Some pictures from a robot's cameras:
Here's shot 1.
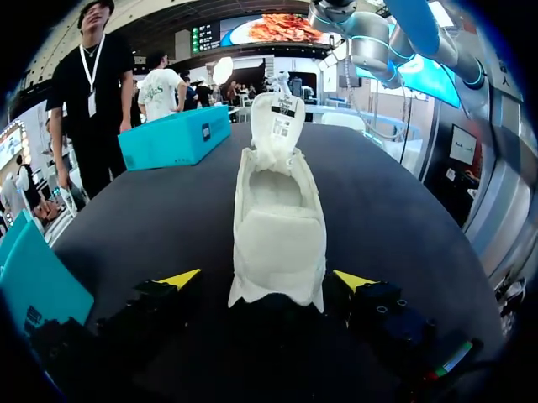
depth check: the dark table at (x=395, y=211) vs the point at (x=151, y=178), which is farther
The point at (x=151, y=178).
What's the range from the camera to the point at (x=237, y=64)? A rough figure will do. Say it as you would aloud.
Five hundred twenty-one centimetres.
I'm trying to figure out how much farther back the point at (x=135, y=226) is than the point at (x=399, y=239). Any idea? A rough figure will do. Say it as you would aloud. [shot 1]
Four centimetres.
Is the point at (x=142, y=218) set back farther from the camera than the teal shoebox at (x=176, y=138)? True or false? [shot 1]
False.
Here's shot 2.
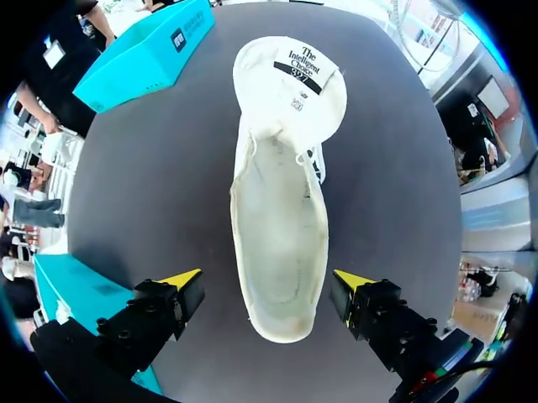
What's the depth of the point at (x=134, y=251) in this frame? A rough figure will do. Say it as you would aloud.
Twenty-three centimetres.
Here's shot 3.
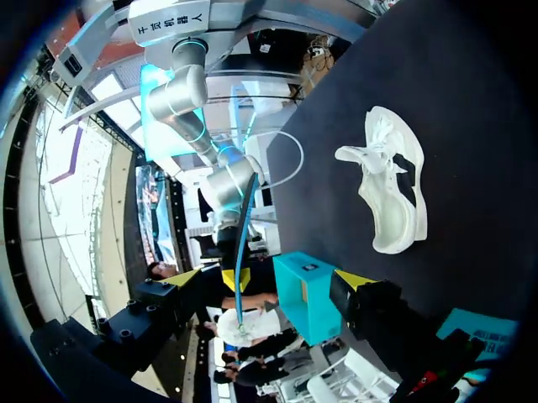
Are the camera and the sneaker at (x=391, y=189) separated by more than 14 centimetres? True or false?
True.
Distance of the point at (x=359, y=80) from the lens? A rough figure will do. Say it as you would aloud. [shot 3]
Thirty-three centimetres.
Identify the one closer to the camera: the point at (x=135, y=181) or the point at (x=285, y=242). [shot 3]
The point at (x=285, y=242).
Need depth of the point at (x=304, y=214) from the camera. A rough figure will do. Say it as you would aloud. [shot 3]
Seventy-seven centimetres.
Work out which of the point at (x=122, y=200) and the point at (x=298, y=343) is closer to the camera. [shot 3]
The point at (x=298, y=343).
